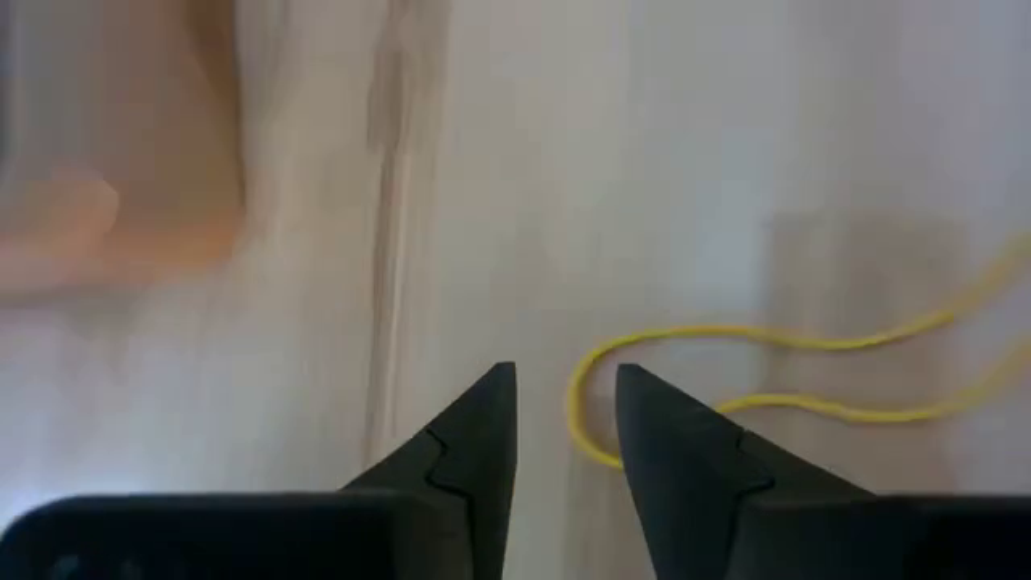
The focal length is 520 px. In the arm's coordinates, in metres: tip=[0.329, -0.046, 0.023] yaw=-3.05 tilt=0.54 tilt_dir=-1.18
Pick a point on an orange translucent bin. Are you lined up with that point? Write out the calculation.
Orange translucent bin: at (120, 136)
Where the gripper would land: (575, 385)
Gap right in the image ≈ -0.095 m
Gap up in the image ≈ 0.055 m
Image right, in the arm's axes = (cos(yaw), sin(yaw)) = (cos(-3.05), sin(-3.05)) = (-0.996, -0.091)
Image up, in the arm's axes = (-sin(yaw), cos(yaw)) = (0.091, -0.996)
Move = gap right × image right + gap up × image up = -0.095 × (-0.996, -0.091) + 0.055 × (0.091, -0.996) = (0.100, -0.046) m
New position = tip + move = (0.329, -0.046) + (0.100, -0.046) = (0.429, -0.092) m
Distance to move = √(0.100² + (-0.046)²) = 0.110 m
Lined up (within 0.02 m)? 0.110 ≥ 0.02, so no
